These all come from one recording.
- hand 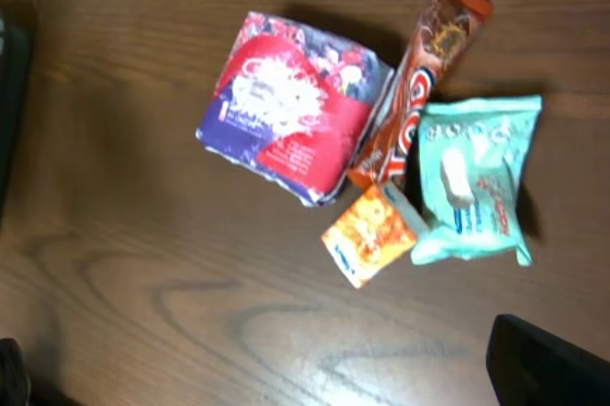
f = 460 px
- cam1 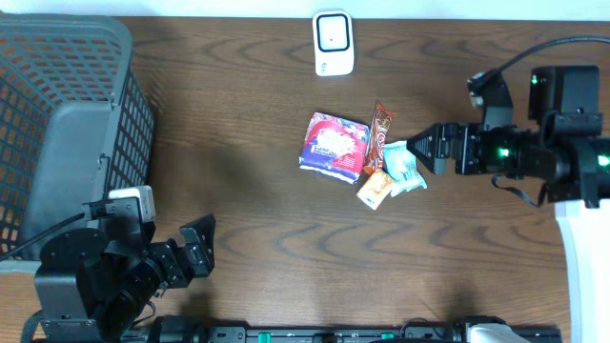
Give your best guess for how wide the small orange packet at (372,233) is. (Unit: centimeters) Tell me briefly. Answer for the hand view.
Around 5.0 centimetres across.

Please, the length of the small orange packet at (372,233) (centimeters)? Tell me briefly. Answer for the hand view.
It's about 7.4 centimetres long.

